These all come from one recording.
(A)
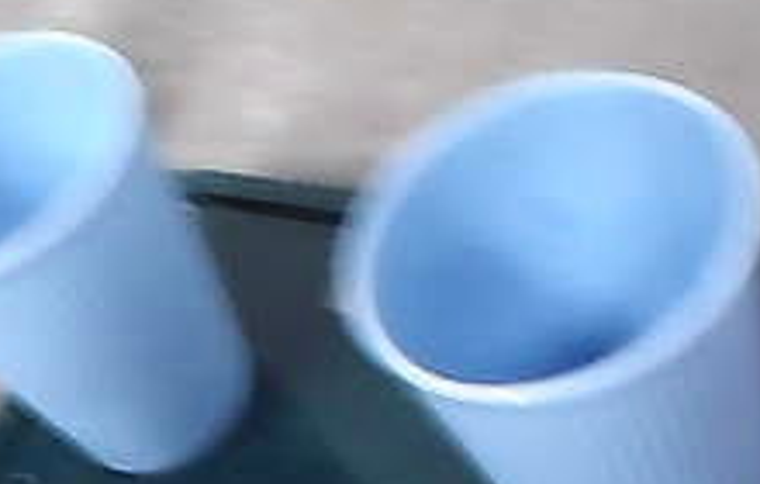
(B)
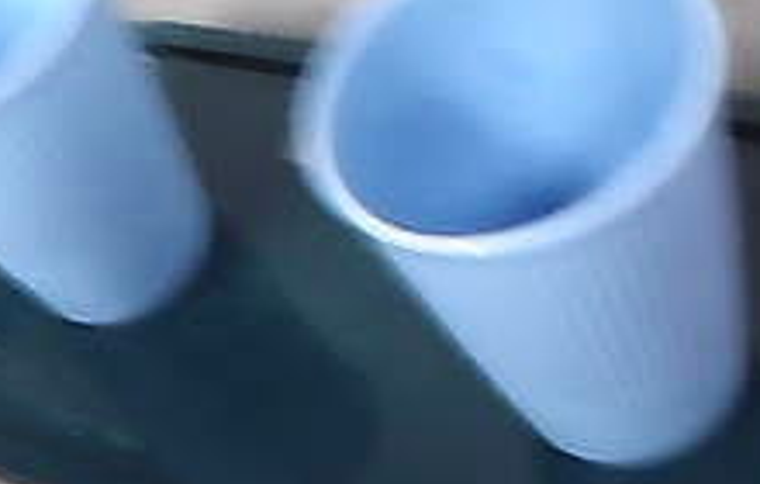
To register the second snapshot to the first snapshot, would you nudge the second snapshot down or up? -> down
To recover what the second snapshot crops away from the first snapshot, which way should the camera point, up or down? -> up
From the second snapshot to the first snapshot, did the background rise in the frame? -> no
